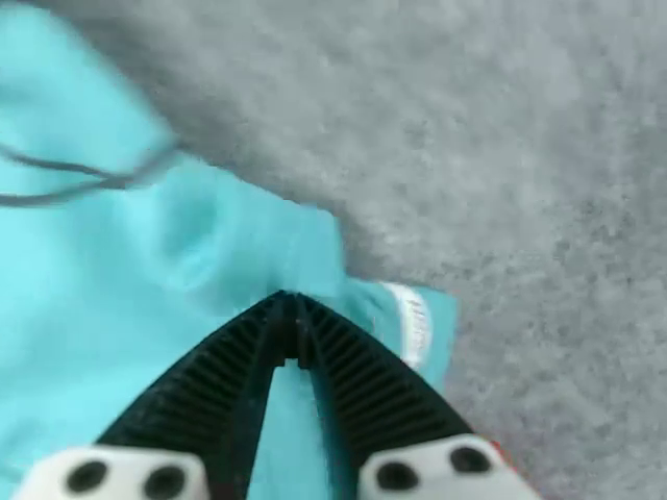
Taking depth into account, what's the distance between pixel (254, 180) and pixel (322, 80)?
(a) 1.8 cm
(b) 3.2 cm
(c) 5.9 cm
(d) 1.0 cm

b

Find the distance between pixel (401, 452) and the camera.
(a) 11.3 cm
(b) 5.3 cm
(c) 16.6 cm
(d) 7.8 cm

d

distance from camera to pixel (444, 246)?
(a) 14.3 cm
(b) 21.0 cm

a

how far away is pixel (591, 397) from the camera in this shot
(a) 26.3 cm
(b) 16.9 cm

b

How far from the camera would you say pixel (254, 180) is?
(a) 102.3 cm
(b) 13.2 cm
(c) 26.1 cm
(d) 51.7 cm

b

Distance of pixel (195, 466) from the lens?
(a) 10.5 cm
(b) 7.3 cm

b

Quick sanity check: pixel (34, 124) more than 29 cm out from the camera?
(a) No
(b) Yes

a

